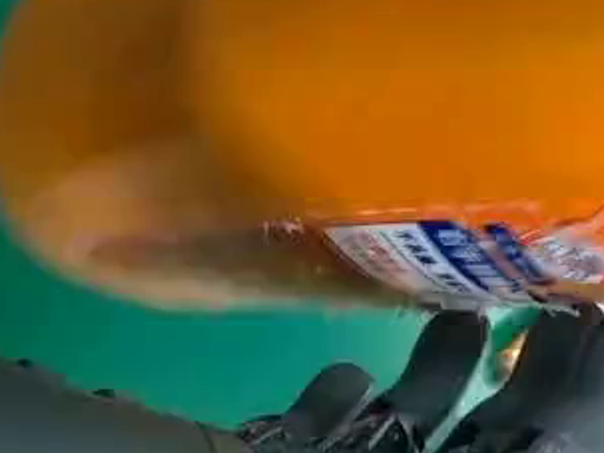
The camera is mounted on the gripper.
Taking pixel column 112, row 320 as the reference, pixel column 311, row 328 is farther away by 1.8 inches.
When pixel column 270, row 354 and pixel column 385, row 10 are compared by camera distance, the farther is pixel column 270, row 354.
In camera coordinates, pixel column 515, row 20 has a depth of 4.6 inches.
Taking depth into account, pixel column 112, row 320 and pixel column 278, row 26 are 6.9 inches apart.
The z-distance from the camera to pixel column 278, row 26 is 5.3 inches.
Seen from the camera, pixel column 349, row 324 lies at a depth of 13.4 inches.
